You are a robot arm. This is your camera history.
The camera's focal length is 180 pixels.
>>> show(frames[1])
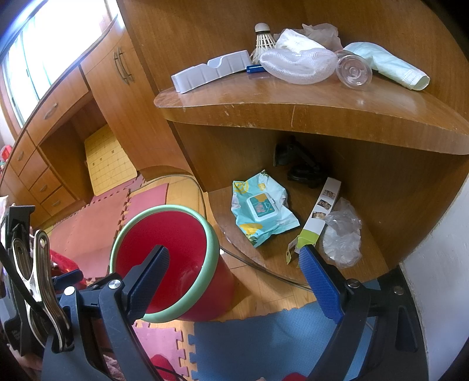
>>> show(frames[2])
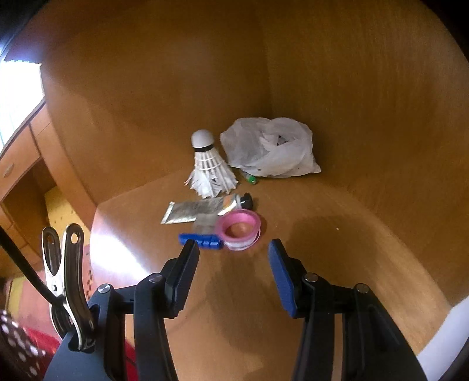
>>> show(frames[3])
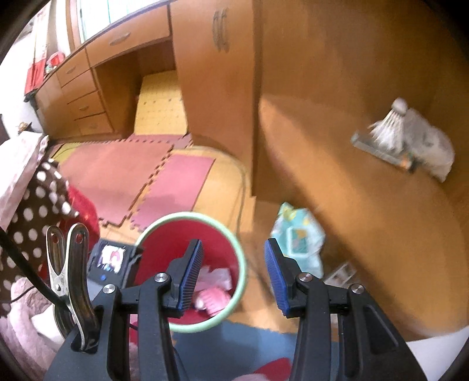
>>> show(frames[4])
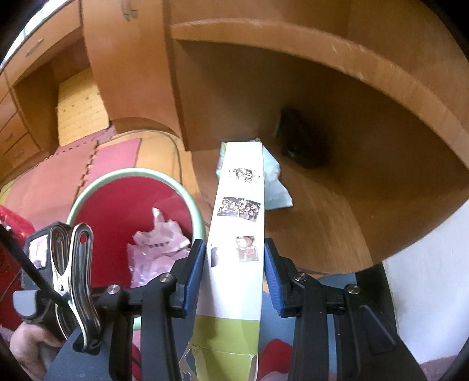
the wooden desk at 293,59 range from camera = 29.3 cm.
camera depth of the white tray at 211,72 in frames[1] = 20.3 cm.
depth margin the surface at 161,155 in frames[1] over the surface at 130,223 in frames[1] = 40.2 cm.
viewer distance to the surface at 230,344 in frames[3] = 39.2 cm.
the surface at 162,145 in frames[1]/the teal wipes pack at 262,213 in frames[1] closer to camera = The teal wipes pack at 262,213 in frames[1].
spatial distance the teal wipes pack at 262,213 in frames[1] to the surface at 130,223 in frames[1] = 31.8 cm.
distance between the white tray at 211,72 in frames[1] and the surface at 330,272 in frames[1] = 25.7 cm.
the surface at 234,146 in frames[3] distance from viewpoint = 69.8 cm.
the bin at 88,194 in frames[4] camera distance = 23.2 cm.
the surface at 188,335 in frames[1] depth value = 38.5 cm.
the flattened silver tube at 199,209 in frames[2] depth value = 21.1 cm.
